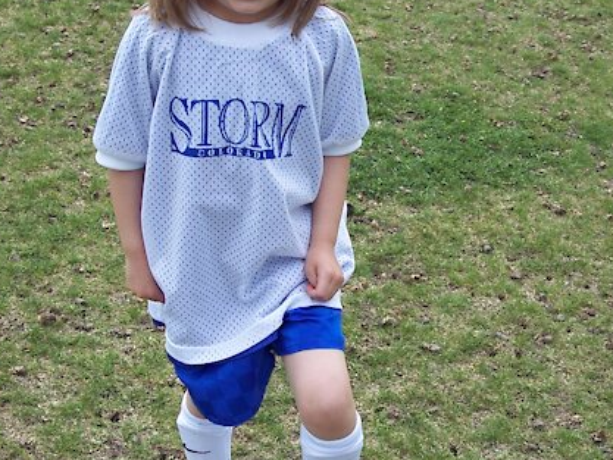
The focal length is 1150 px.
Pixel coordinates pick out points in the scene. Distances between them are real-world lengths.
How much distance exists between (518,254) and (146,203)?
2.63 metres

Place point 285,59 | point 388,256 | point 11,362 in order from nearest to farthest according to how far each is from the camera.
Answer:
point 285,59, point 11,362, point 388,256

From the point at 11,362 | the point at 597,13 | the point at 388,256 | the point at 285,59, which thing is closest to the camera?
the point at 285,59

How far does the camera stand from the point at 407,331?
4604 mm

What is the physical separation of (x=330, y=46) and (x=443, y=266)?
90.8 inches

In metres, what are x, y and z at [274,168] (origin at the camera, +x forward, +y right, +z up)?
(2.86, -0.08, 0.15)

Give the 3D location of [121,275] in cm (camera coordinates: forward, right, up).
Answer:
(485, -79, -19)

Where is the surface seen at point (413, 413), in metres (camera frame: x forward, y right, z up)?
(4.18, 0.39, -0.67)

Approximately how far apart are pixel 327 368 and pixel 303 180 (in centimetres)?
48

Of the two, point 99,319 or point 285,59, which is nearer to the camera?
point 285,59

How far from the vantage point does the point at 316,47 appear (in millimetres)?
2851

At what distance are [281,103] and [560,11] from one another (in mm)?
5550

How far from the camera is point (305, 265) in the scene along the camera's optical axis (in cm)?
298

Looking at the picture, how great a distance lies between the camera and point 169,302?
9.63ft

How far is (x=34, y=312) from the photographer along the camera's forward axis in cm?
457

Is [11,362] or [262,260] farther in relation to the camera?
[11,362]

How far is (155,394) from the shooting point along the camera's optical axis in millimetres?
4175

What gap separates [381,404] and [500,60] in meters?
3.44

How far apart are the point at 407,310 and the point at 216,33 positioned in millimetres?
2197

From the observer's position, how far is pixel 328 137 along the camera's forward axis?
116 inches

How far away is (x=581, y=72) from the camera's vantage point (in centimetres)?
702

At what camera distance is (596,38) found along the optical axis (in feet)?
24.7
